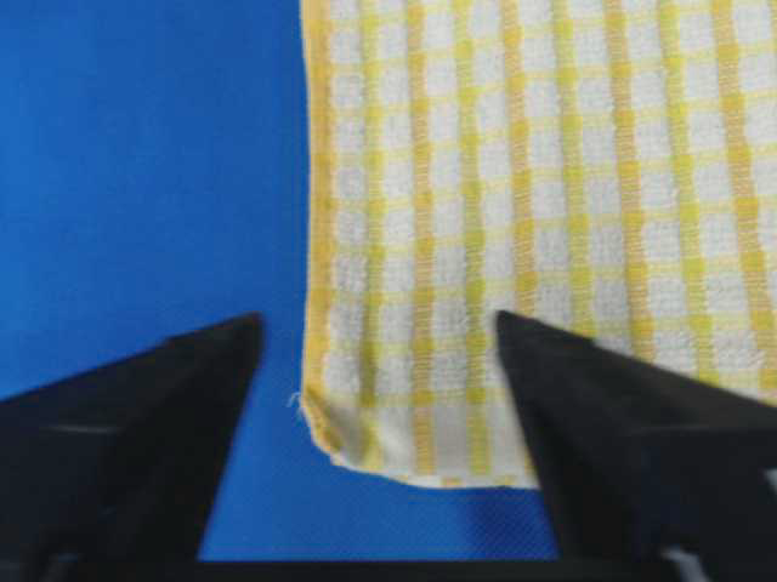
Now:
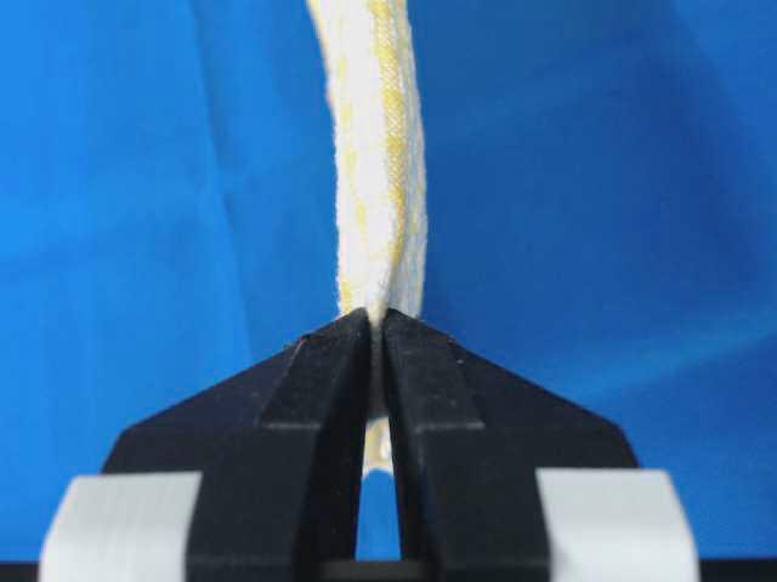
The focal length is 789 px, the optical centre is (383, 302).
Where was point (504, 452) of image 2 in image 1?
on the gripper
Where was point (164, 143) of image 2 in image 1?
out of view
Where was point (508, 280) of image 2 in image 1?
out of view
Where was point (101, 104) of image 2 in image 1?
out of view
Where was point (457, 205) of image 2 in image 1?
out of view
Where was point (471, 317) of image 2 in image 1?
out of view
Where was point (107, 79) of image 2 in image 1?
out of view
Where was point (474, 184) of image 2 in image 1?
out of view
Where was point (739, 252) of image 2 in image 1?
out of view
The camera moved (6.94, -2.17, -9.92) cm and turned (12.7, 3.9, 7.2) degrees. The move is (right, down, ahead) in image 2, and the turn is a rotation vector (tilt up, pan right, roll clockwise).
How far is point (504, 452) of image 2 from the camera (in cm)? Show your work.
Match in image 1: it moves with the camera, so can't triangulate
Estimated depth ≈ 8.2 cm
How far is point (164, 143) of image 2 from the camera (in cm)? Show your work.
Match in image 1: out of view, so can't triangulate
Estimated depth ≈ 36.3 cm
